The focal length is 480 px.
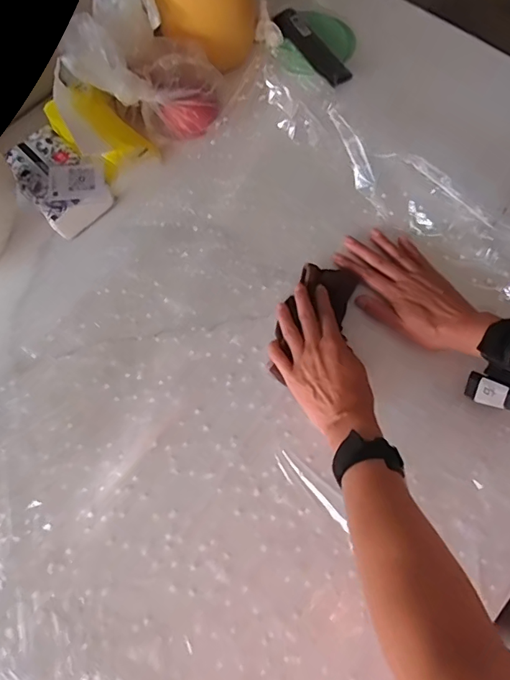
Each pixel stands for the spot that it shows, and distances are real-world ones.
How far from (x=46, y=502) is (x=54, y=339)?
18.5 centimetres

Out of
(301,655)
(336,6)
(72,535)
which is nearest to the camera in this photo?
(301,655)

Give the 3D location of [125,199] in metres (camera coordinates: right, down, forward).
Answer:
(-0.176, -0.190, 0.650)

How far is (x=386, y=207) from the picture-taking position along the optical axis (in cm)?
63.2

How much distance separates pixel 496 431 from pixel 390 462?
0.185m

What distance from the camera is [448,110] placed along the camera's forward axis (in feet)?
2.237

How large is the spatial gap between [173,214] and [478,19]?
3.157ft

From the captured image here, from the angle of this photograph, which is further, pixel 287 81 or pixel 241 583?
pixel 287 81

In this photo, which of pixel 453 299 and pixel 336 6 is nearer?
pixel 453 299

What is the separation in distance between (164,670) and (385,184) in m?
0.611

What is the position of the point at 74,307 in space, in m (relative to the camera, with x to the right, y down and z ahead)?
(-0.214, -0.039, 0.571)

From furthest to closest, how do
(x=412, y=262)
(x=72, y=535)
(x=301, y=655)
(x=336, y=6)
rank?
(x=336, y=6)
(x=412, y=262)
(x=72, y=535)
(x=301, y=655)

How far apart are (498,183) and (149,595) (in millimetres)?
710

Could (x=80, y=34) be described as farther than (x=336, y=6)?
No

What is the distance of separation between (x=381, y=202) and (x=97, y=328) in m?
0.397

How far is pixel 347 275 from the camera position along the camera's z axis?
0.616 meters

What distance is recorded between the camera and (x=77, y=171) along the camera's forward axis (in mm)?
634

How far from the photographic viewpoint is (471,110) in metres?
0.685

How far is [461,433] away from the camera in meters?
0.558

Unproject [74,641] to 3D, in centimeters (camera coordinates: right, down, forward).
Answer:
(-18.6, 31.1, 49.6)

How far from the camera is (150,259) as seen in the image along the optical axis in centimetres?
57.8

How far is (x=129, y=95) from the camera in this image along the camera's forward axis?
24.89 inches

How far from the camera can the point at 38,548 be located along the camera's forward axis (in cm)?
53.2
